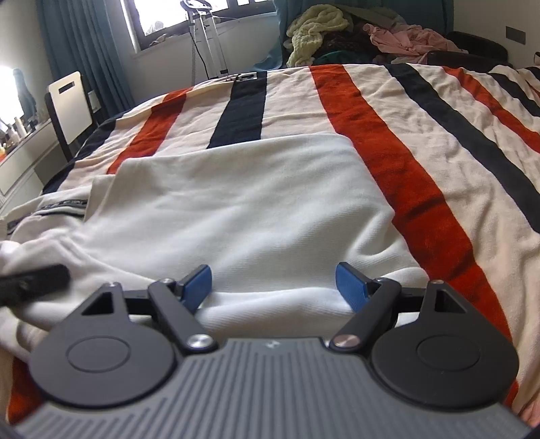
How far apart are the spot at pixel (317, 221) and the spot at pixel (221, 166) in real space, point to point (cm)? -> About 11.0 cm.
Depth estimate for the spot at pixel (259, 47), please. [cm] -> Roughly 140.9 cm from the viewpoint.
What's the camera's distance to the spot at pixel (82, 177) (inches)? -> Approximately 15.1 in.
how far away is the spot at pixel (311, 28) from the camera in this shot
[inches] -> Roughly 42.9 in.
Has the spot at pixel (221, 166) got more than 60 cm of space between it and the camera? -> No
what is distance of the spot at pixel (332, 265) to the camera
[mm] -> Depth: 171 mm.
